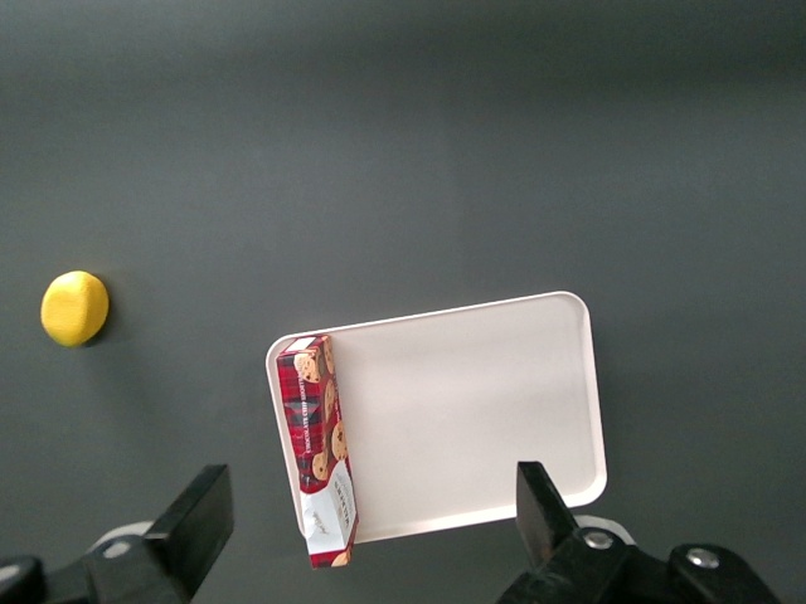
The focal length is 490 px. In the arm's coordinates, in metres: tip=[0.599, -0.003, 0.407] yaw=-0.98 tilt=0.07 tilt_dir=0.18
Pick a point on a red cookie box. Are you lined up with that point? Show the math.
Red cookie box: pixel (316, 441)
Where the gripper would land: (384, 321)
Offset right in the picture ≈ -0.065 m
Offset up in the picture ≈ -0.104 m
Picture right, in the arm's axes = (cos(yaw), sin(yaw)) = (cos(-0.98), sin(-0.98)) = (0.557, -0.830)
Picture up, in the arm's axes = (-sin(yaw), cos(yaw)) = (0.830, 0.557)
Move = offset right × picture right + offset up × picture up = -0.065 × (0.557, -0.830) + (-0.104) × (0.830, 0.557) = (-0.123, -0.004) m
Target = tip + move = (0.599, -0.003) + (-0.123, -0.004) = (0.476, -0.007) m
Length of the move = √((-0.123)² + (-0.004)²) = 0.123 m
Lined up (within 0.02 m)? 0.123 ≥ 0.02, so no
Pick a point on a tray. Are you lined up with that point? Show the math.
Tray: pixel (466, 415)
Where the gripper would land: (384, 321)
Offset right in the picture ≈ 0.093 m
Offset up in the picture ≈ -0.111 m
Picture right, in the arm's axes = (cos(yaw), sin(yaw)) = (cos(-0.98), sin(-0.98)) = (0.557, -0.830)
Picture up, in the arm's axes = (-sin(yaw), cos(yaw)) = (0.830, 0.557)
Move = offset right × picture right + offset up × picture up = 0.093 × (0.557, -0.830) + (-0.111) × (0.830, 0.557) = (-0.040, -0.139) m
Target = tip + move = (0.599, -0.003) + (-0.040, -0.139) = (0.559, -0.142) m
Length of the move = √((-0.040)² + (-0.139)²) = 0.145 m
Lined up (within 0.02 m)? 0.145 ≥ 0.02, so no
